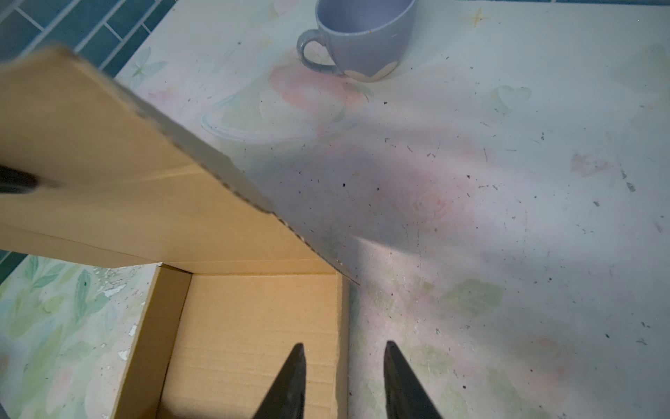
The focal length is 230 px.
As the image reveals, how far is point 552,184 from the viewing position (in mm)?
232

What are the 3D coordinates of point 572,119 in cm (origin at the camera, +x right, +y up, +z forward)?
(24.5, 9.9, 24.9)

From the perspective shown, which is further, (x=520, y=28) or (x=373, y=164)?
(x=520, y=28)

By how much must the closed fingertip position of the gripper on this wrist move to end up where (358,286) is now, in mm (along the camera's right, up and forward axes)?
(19, -13, 144)

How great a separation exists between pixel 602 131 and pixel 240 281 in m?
0.406

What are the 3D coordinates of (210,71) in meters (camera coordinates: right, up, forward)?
(-0.237, 0.251, 0.428)

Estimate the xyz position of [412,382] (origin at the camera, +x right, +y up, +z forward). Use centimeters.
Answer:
(2.2, -4.7, 7.2)

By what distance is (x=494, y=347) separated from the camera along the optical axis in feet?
0.649

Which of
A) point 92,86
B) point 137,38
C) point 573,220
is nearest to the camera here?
point 92,86

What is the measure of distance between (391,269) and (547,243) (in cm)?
14.2

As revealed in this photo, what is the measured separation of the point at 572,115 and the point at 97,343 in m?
0.597

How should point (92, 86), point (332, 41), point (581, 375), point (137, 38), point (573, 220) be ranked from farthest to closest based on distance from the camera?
point (137, 38)
point (332, 41)
point (573, 220)
point (581, 375)
point (92, 86)

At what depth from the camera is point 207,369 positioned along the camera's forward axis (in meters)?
0.240

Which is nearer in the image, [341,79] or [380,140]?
[380,140]

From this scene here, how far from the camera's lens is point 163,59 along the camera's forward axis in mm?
480

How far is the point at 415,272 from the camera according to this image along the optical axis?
0.232 metres

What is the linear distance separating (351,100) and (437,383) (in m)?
0.317

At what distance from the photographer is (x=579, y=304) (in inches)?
7.68

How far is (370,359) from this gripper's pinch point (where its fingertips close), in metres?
0.141

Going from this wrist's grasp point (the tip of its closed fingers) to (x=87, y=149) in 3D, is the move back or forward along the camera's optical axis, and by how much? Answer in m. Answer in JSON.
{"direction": "back", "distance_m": 0.034}

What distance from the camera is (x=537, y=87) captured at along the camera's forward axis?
0.271 metres

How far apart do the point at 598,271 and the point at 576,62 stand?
0.228 meters

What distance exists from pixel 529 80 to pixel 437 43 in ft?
0.413

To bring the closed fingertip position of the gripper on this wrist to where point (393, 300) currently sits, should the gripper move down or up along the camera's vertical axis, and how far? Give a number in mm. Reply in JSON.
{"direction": "down", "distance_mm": 23}

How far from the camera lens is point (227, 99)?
0.389 m

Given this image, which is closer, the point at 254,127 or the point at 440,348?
the point at 440,348

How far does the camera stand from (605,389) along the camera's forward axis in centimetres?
17.5
